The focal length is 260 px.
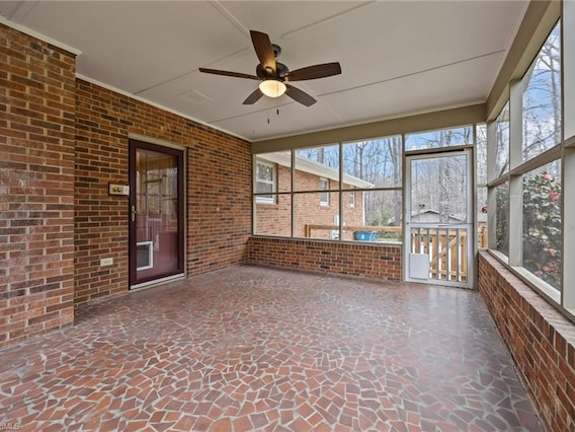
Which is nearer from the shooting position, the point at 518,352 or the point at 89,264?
the point at 518,352

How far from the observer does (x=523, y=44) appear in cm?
210

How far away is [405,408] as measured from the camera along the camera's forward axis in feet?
5.19

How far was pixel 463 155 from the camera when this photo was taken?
3.99 meters

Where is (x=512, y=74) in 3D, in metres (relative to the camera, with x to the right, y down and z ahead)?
(2.20, -1.38, 2.44)

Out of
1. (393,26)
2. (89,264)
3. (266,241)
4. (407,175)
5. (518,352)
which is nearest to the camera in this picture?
(518,352)

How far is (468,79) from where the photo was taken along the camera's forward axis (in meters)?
3.17

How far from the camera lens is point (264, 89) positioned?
9.04ft

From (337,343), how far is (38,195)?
3.11 metres

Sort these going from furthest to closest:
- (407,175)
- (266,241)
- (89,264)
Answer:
(266,241), (407,175), (89,264)

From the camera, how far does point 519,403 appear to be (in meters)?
1.58

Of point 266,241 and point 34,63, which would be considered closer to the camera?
point 34,63

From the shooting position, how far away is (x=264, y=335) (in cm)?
255

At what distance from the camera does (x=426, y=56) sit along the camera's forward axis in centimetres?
273

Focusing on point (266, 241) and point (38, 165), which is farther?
point (266, 241)

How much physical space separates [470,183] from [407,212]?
1.01 meters

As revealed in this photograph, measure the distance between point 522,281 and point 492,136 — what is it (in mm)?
2461

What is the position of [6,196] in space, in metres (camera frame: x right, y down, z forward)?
(-2.44, -0.17, 2.42)

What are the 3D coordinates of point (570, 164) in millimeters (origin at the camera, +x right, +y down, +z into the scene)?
(1626, -294, 1419)

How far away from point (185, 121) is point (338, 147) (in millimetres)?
2858

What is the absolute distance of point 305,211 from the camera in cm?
595

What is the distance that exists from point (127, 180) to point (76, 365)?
249 centimetres

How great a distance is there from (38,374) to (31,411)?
458 millimetres
